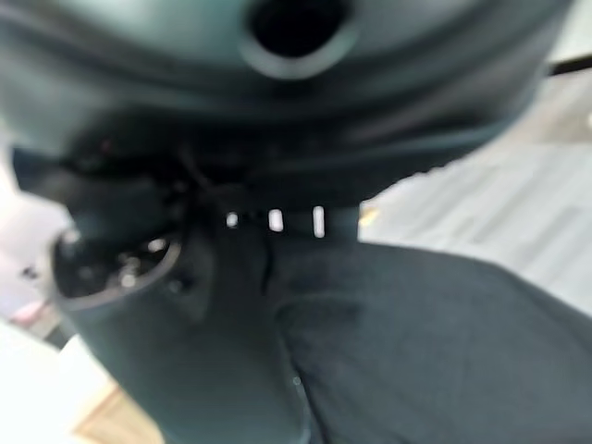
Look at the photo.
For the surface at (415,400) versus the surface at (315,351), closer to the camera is the surface at (415,400).
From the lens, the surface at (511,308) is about 8.2 centimetres away.
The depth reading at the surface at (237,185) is 6.5 centimetres.
